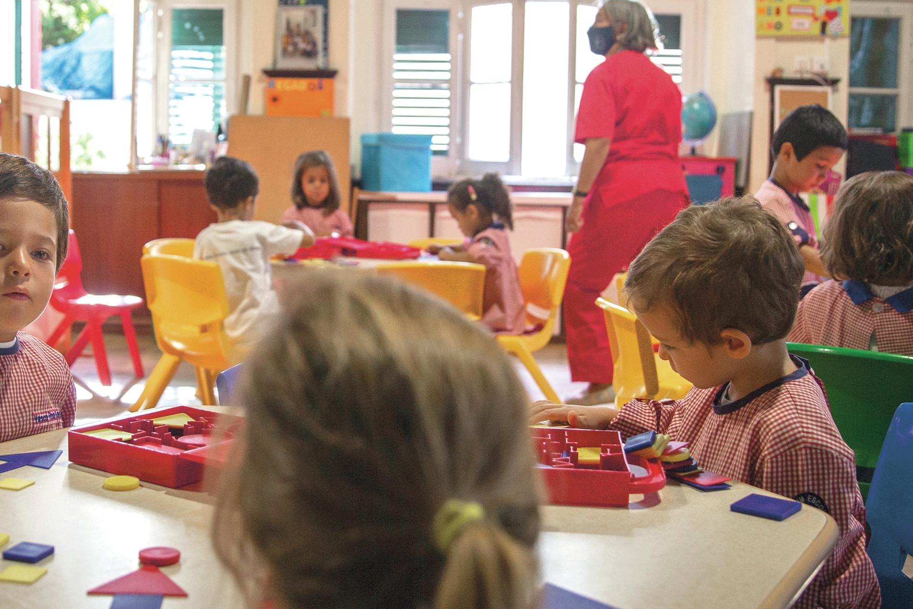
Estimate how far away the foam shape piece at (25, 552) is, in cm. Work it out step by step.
Edge pixels: (4, 550), (52, 555)
Actual size ≈ 4.5 cm
Size in pixels = √((52 - 4)² + (555 - 550)²) = 48 px
Focal length ≈ 1040 px
Distance from the camera = focal length · actual size / size in pixels = 1040 · 4.5 / 48 = 97.5 cm
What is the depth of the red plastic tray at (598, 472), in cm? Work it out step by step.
Edge pixels: (537, 465), (663, 471)
Actual size ≈ 14.2 cm
Size in pixels = √((663 - 537)² + (471 - 465)²) = 126 px
Distance from the camera = focal length · actual size / size in pixels = 1040 · 14.2 / 126 = 117.2 cm
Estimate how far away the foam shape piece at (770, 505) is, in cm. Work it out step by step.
Edge pixels: (735, 501), (797, 513)
Actual size ≈ 7.0 cm
Size in pixels = √((797 - 735)² + (513 - 501)²) = 63 px
Distance from the camera = focal length · actual size / size in pixels = 1040 · 7.0 / 63 = 115.6 cm
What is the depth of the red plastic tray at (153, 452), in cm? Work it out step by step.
Edge pixels: (70, 429), (220, 465)
Actual size ≈ 18.8 cm
Size in pixels = √((220 - 70)² + (465 - 429)²) = 154 px
Distance from the camera = focal length · actual size / size in pixels = 1040 · 18.8 / 154 = 127.0 cm
